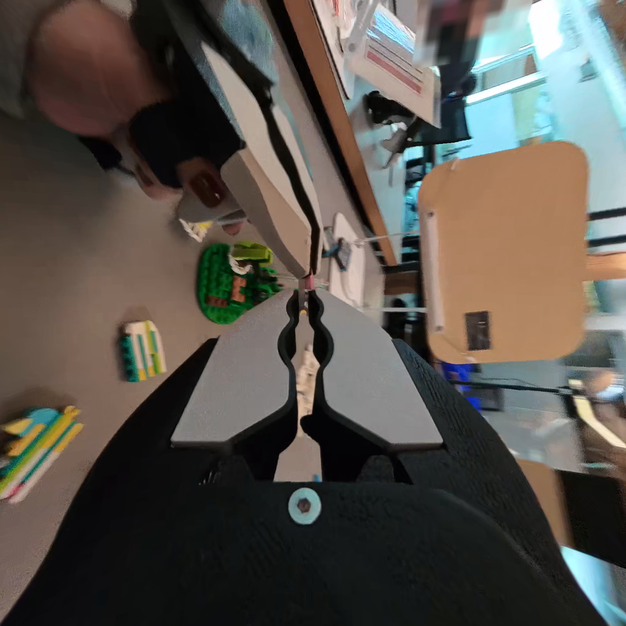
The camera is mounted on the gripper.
Q: Distance from camera to the point at <363, 183> minus distance to the point at <20, 490>: what is it in mm? Tell me briefly.
A: Close to 443 mm.
Q: Distance from camera to the point at <96, 361> minus distance to the point at <576, 600>: what is it in mm? Tell me briefly.
A: Close to 134 mm.
Q: Distance from camera to the point at <535, 311> minus distance to the point at <143, 330>: what is it in mm? Tell me briefly.
A: Close to 275 mm.
Q: What is the distance between the camera and the point at <467, 302> in mm? Tell me briefly.
A: Somewhere near 488 mm.
Q: How far from the point at <363, 183> is the point at <576, 600> in mm? Tell me briefly.
A: About 627 mm, straight-line.
Q: If you measured straight from the point at <20, 490> to the point at <467, 302> with a ruler, what would you get in mm? Tell me briefly.
A: Estimated: 550 mm.
